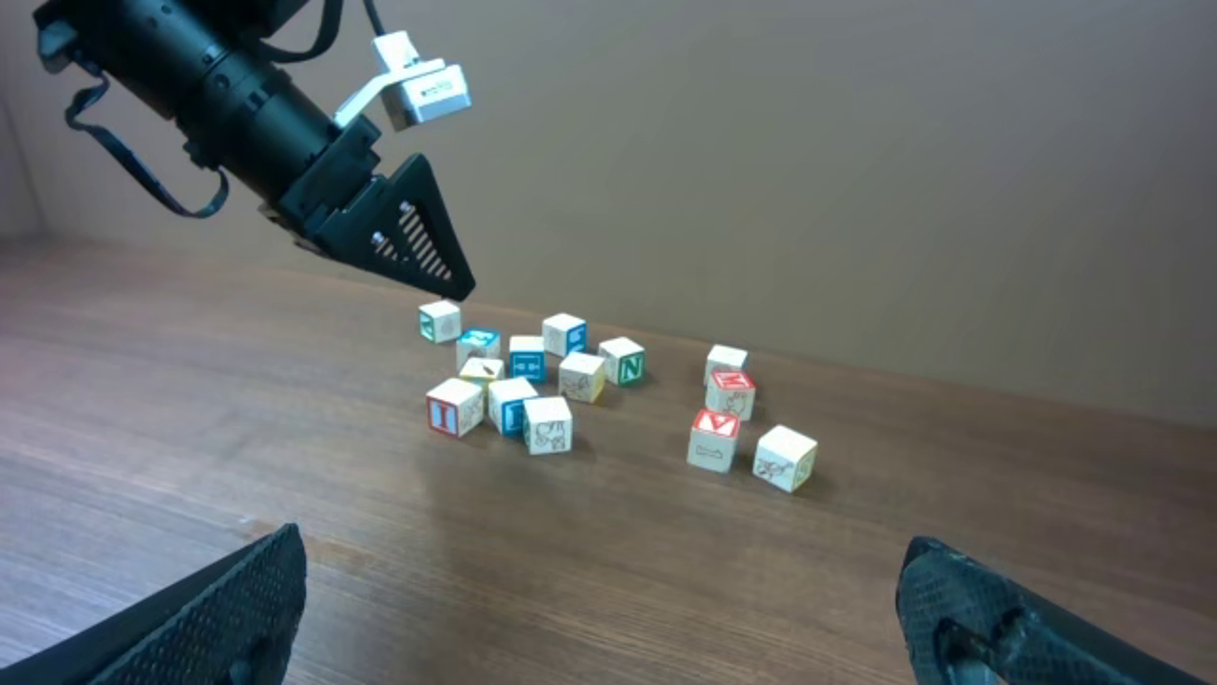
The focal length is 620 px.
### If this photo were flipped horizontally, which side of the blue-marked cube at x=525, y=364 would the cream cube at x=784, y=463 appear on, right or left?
left

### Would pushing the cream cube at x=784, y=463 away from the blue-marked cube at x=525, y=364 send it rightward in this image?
yes

